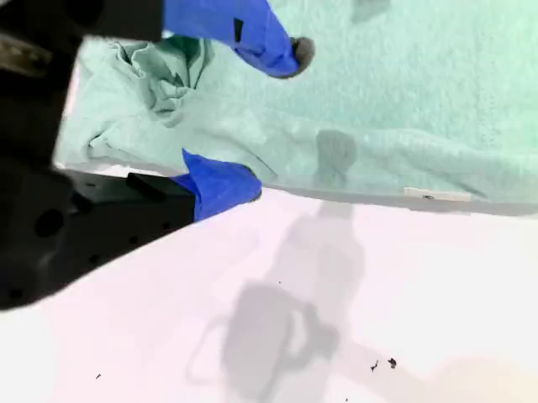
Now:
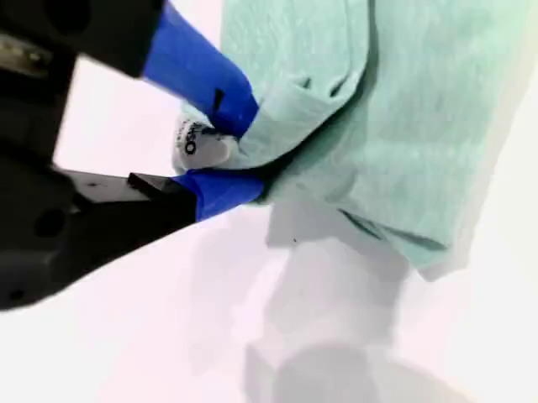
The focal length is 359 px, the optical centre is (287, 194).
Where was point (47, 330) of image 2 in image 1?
out of view
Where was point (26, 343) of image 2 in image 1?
out of view
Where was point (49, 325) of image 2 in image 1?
out of view
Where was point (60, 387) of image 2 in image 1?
out of view
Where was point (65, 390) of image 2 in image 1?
out of view
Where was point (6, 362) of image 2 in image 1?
out of view
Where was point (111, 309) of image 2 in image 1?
out of view
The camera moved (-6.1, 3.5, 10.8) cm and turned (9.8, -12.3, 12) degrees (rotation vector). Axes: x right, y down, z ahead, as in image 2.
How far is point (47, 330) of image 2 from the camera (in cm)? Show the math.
In image 1: out of view, so can't triangulate
Depth ~ 26.9 cm
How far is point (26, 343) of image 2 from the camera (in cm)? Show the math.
In image 1: out of view, so can't triangulate
Depth ~ 27.2 cm
